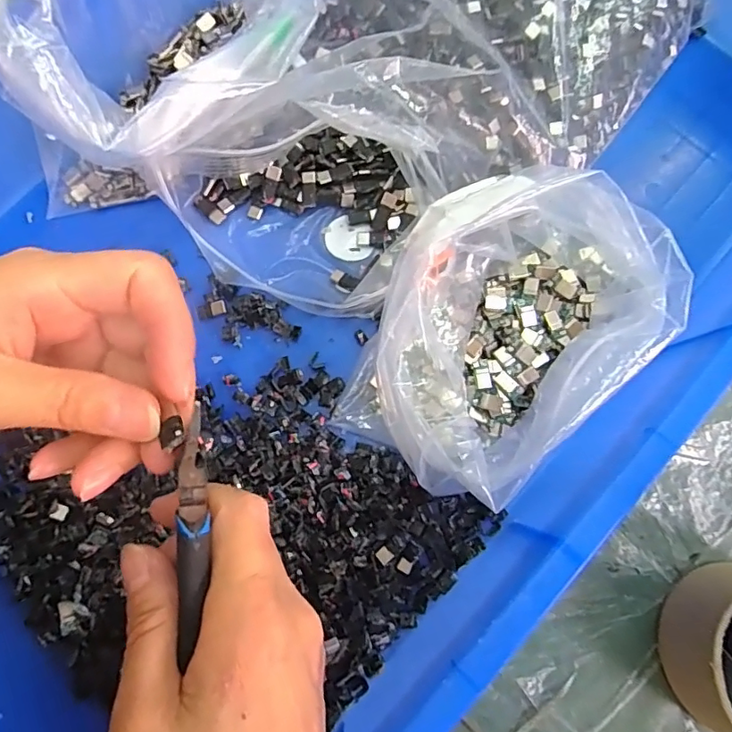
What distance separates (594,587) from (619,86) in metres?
0.282

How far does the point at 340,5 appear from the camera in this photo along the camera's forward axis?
319 mm

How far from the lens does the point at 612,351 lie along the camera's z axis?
0.763 ft

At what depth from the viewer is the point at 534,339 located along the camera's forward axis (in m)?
0.288

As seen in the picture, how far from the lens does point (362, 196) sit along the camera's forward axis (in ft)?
1.030

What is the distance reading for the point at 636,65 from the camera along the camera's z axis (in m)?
0.315

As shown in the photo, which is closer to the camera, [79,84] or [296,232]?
[79,84]

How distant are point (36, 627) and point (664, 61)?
0.467m

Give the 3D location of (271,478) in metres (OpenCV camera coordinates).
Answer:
(-0.048, 0.057, 0.274)

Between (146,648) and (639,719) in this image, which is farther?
(639,719)

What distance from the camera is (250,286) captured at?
1.003 feet

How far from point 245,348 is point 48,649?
0.173 meters

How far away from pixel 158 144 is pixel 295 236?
0.085m

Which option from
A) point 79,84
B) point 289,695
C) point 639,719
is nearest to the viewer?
point 289,695

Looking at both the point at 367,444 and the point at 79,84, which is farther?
the point at 367,444

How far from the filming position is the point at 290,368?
297mm

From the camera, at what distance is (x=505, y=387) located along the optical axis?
283 millimetres

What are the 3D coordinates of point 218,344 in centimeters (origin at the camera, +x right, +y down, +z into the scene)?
(-8.3, -1.2, 30.0)

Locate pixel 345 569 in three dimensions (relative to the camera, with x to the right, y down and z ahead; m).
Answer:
(-0.010, 0.103, 0.270)

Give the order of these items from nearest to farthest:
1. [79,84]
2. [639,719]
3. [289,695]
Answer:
[289,695] → [79,84] → [639,719]

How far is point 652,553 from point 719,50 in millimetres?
318

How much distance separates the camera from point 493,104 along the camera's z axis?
307mm
